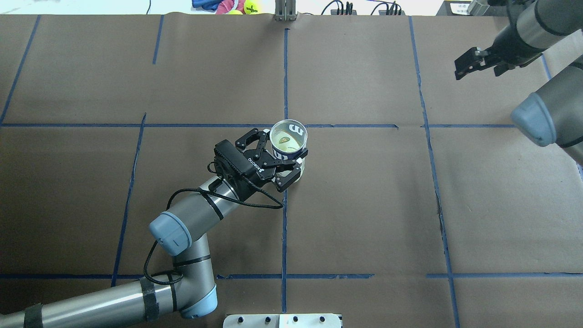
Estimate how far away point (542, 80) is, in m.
0.96
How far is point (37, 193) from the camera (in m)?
0.82
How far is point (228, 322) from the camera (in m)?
0.71
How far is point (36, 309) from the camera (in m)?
0.52
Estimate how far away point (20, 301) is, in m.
0.73
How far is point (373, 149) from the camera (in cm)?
87.4
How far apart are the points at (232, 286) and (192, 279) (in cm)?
15.0
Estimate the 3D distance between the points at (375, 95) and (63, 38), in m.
0.99
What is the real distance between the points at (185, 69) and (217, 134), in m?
0.25
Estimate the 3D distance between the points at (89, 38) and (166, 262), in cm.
74.7
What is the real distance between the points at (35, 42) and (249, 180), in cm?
90.7
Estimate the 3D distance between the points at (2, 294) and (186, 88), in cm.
66.4
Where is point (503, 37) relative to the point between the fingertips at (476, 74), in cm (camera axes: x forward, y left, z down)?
-13.6, 3.0, -2.8
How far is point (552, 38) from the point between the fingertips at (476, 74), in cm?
20.6
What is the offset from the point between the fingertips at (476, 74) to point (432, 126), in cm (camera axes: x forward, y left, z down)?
18.3, 1.8, 9.7
